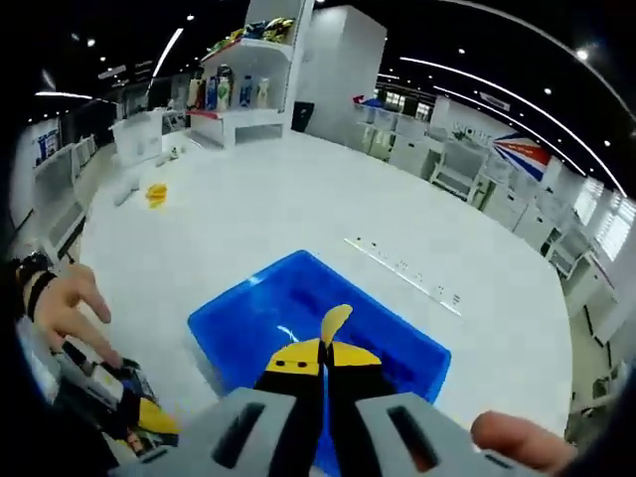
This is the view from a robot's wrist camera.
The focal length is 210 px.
Q1. Are the camera and the spot at (493, 198) separated by more than 98 in?
(a) No
(b) Yes
A1. a

Q2. For the spot at (169, 223) and the spot at (179, 258), whose distance to the camera is larger?
(a) the spot at (179, 258)
(b) the spot at (169, 223)
A2. b

Q3. Are the camera and the spot at (434, 182) separated by more than 140 in?
(a) No
(b) Yes
A3. a

Q4. distance from camera to the spot at (342, 163)?
(a) 31.4 in
(b) 15.3 in
A4. a

Q5. Is the spot at (337, 108) nearer to the camera than the spot at (399, 338), or the other way round?
(a) the spot at (337, 108)
(b) the spot at (399, 338)
A5. b

Q6. how far is the spot at (434, 182) from the spot at (179, 258) in real life
(a) 89.8 in
(b) 169.3 in
A6. a

